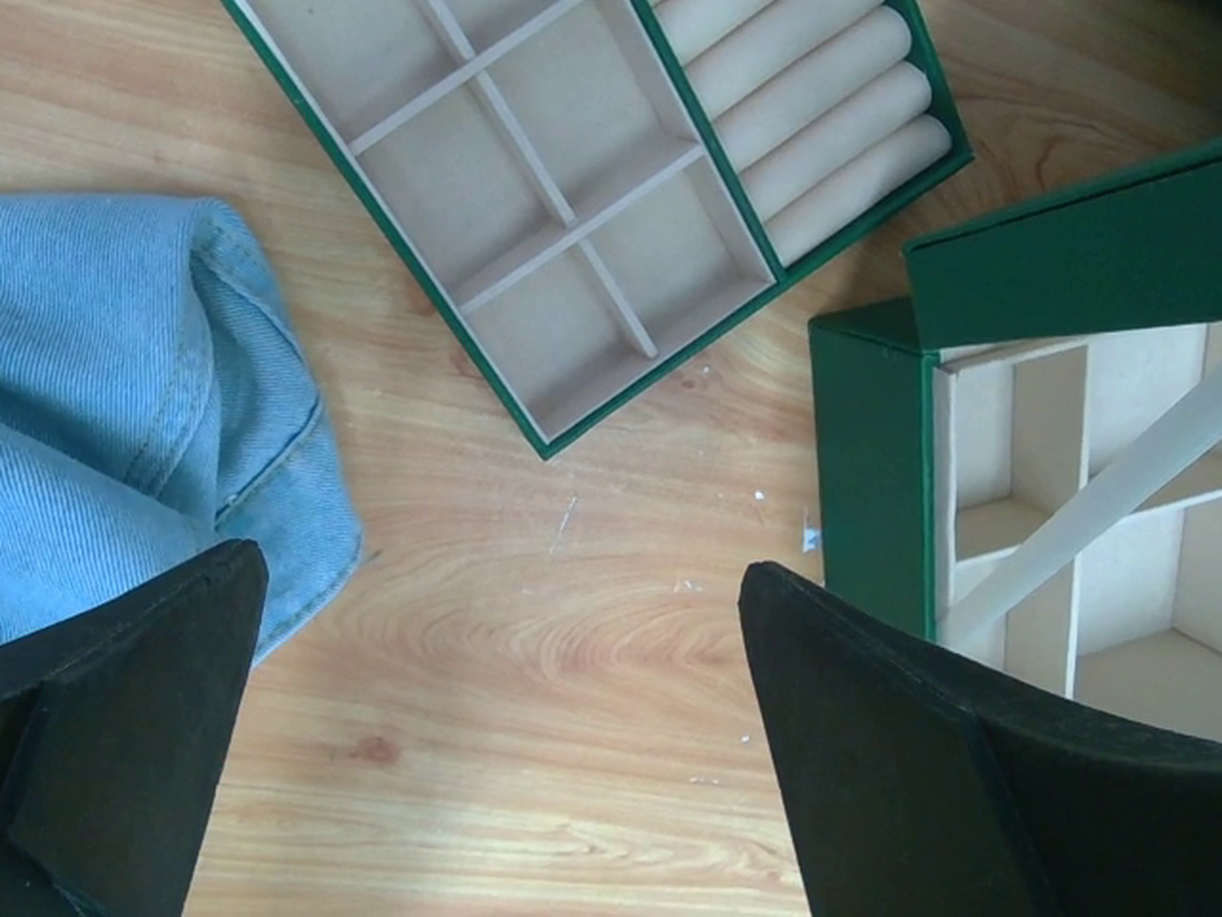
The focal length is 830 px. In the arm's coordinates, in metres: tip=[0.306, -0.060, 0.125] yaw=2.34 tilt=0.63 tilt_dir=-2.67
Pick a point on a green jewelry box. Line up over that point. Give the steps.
Green jewelry box: pixel (615, 161)
Spot straight below the gripper: (430, 426)
Error right in the image ≈ 0.054 m
Error up in the image ≈ 0.080 m
Image right, in the arm's axes = (cos(yaw), sin(yaw)) = (cos(2.34), sin(2.34)) = (-0.696, 0.718)
Image up, in the arm's axes = (-sin(yaw), cos(yaw)) = (-0.718, -0.696)
Move = error right * image right + error up * image up = 0.054 * (-0.696, 0.718) + 0.080 * (-0.718, -0.696) = (-0.095, -0.017) m
Goal = tip + move = (0.306, -0.060) + (-0.095, -0.017) = (0.211, -0.077) m
Distance to move = sqrt((-0.095)^2 + (-0.017)^2) = 0.097 m
Lined up before moving (within 0.02 m)? 0.097 >= 0.02, so no
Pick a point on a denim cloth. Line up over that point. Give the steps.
Denim cloth: pixel (2, 409)
Spot straight below the gripper: (430, 426)
Error right in the image ≈ -0.106 m
Error up in the image ≈ 0.018 m
Image right, in the arm's axes = (cos(yaw), sin(yaw)) = (cos(2.34), sin(2.34)) = (-0.696, 0.718)
Image up, in the arm's axes = (-sin(yaw), cos(yaw)) = (-0.718, -0.696)
Move = error right * image right + error up * image up = -0.106 * (-0.696, 0.718) + 0.018 * (-0.718, -0.696) = (0.061, -0.089) m
Goal = tip + move = (0.306, -0.060) + (0.061, -0.089) = (0.367, -0.149) m
Distance to move = sqrt(0.061^2 + (-0.089)^2) = 0.108 m
Lined up before moving (within 0.02 m)? 0.108 >= 0.02, so no
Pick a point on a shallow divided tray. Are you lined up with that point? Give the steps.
Shallow divided tray: pixel (1154, 631)
Spot straight below the gripper: (430, 426)
Error right in the image ≈ 0.300 m
Error up in the image ≈ -0.096 m
Image right, in the arm's axes = (cos(yaw), sin(yaw)) = (cos(2.34), sin(2.34)) = (-0.696, 0.718)
Image up, in the arm's axes = (-sin(yaw), cos(yaw)) = (-0.718, -0.696)
Move = error right * image right + error up * image up = 0.300 * (-0.696, 0.718) + (-0.096) * (-0.718, -0.696) = (-0.140, 0.282) m
Goal = tip + move = (0.306, -0.060) + (-0.140, 0.282) = (0.166, 0.222) m
Distance to move = sqrt((-0.140)^2 + 0.282^2) = 0.315 m
Lined up (within 0.02 m)? 0.315 >= 0.02, so no
